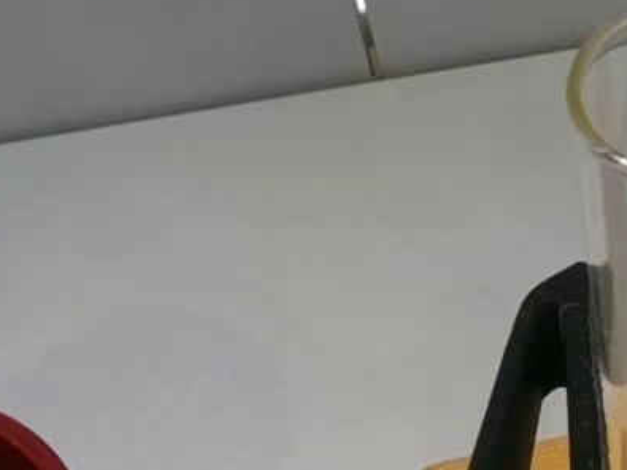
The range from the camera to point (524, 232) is 31.2 cm.
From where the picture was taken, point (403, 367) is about 29.3 cm away.
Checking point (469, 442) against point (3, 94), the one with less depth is point (469, 442).
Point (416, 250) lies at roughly 31.8 cm from the camera.
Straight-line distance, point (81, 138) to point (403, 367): 14.8 cm.
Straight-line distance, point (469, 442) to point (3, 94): 19.7 cm.
